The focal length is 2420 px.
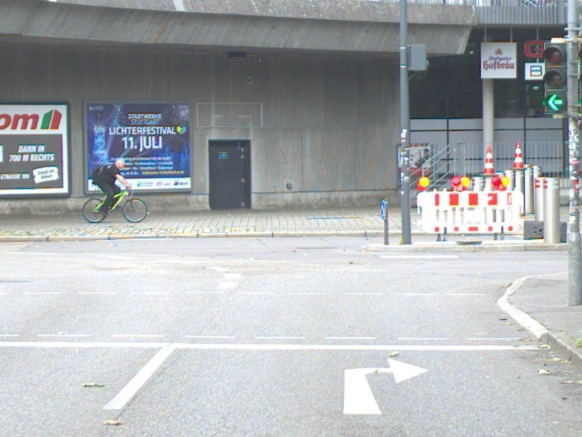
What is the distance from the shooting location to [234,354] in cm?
2120

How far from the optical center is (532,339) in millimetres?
23420

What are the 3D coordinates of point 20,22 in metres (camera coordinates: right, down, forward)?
(-7.11, -5.09, 63.86)

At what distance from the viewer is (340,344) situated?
23.0 meters

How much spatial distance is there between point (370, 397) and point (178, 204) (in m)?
55.7

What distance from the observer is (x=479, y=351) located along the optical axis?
71.8ft

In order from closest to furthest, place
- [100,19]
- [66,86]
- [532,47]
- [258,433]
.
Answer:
[258,433] < [100,19] < [66,86] < [532,47]

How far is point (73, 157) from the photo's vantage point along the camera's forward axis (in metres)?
70.7

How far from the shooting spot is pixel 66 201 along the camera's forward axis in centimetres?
7075

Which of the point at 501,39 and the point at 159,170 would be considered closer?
the point at 159,170

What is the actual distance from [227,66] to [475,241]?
88.8 feet

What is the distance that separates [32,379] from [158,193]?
178 feet

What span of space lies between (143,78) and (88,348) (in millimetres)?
50695

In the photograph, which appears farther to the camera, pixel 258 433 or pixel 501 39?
pixel 501 39

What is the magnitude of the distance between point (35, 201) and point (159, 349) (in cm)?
4867

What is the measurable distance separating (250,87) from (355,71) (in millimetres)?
4028

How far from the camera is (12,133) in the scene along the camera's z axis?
6949 centimetres

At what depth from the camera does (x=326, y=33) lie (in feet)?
233

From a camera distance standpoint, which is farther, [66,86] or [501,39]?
[501,39]

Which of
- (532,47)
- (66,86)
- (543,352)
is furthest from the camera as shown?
(532,47)

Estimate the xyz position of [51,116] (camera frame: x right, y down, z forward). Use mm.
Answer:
(-6924, -2923, 70213)

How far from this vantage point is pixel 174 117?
72.6m

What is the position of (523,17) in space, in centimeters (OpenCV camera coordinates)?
(707, -605, 7334)
